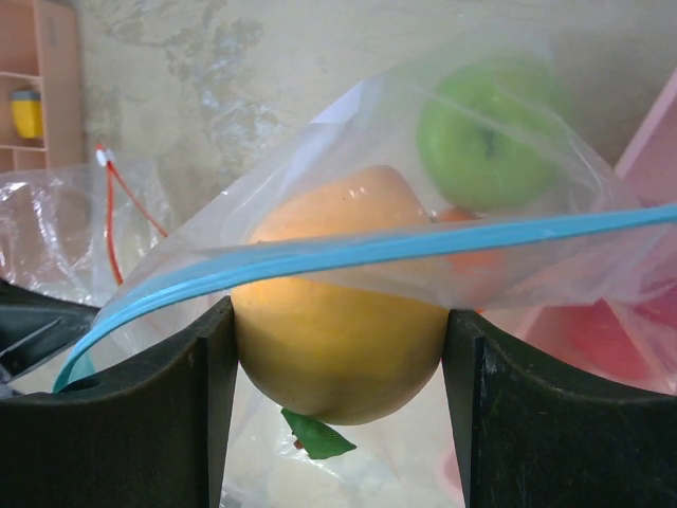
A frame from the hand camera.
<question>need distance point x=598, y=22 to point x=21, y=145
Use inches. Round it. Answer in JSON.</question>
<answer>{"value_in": 24}</answer>
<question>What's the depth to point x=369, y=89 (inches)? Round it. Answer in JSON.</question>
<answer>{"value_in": 13}</answer>
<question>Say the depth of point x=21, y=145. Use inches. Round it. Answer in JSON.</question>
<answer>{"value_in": 20}</answer>
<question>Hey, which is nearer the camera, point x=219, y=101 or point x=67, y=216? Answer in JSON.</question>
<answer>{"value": "point x=219, y=101"}</answer>
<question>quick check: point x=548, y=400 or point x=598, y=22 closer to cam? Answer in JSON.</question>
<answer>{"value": "point x=548, y=400"}</answer>
